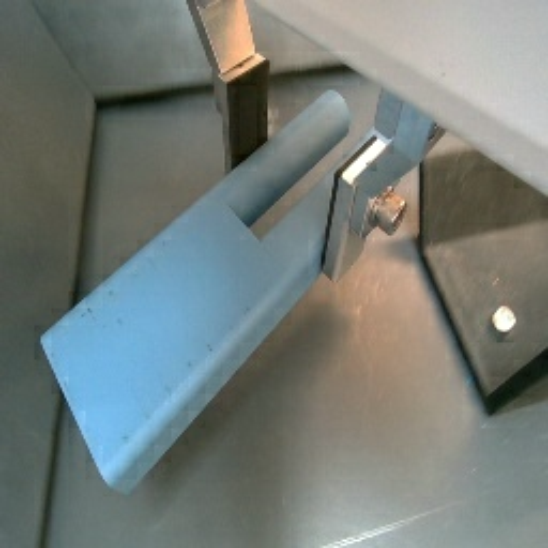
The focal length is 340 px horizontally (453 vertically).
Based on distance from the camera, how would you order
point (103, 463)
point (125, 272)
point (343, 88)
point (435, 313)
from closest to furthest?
1. point (103, 463)
2. point (125, 272)
3. point (435, 313)
4. point (343, 88)

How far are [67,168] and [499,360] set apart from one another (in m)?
0.266

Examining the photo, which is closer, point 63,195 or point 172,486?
point 172,486

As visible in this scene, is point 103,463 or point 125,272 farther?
point 125,272

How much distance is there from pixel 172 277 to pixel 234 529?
3.40 inches

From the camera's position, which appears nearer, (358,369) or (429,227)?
(358,369)

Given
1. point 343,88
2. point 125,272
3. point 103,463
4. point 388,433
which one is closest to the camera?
point 103,463

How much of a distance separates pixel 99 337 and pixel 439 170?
0.615 ft

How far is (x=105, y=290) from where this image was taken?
0.128 m

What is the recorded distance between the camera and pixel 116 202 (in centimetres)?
22.4

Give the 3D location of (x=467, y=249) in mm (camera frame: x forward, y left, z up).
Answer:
(202, -121, 12)

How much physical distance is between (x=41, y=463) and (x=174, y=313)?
8.5 cm

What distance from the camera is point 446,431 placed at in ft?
0.535

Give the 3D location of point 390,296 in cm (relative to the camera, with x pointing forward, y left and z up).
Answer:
(19.5, -7.2, -0.9)

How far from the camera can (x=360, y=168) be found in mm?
113

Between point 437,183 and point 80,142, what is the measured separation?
0.234m

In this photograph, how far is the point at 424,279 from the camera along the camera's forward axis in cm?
20.1

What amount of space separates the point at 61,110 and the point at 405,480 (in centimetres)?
26.7

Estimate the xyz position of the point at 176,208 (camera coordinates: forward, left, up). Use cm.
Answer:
(22.3, 6.1, 3.4)

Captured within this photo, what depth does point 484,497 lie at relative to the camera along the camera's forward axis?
151mm

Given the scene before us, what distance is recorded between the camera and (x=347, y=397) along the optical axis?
0.170 m

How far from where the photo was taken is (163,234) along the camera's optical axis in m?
0.141

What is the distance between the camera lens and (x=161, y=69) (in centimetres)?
26.1
